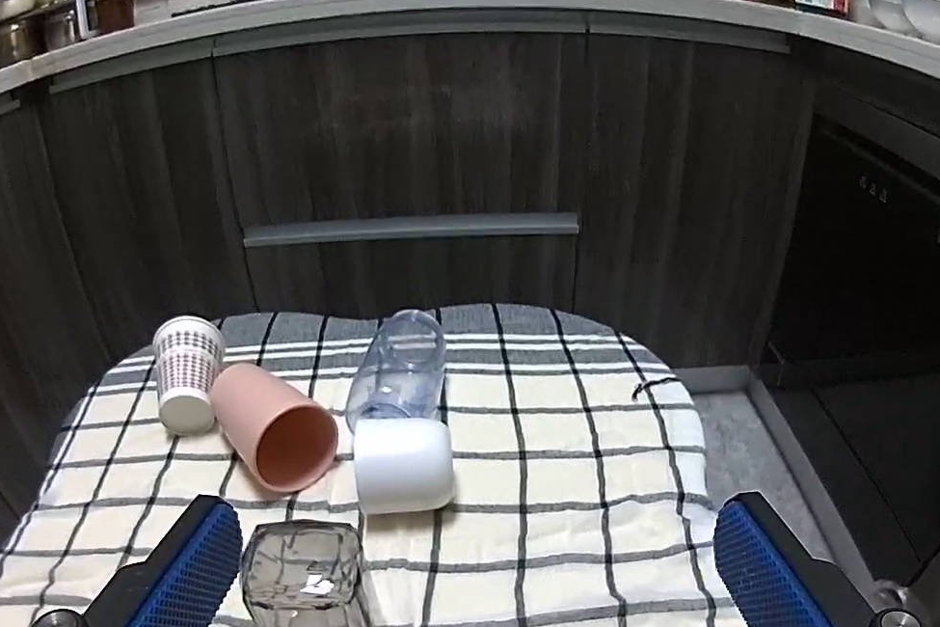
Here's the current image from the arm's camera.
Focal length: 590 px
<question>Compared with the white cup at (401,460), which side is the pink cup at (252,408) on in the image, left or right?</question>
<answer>Left</answer>
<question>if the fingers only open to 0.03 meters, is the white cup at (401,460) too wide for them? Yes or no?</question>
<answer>Yes</answer>
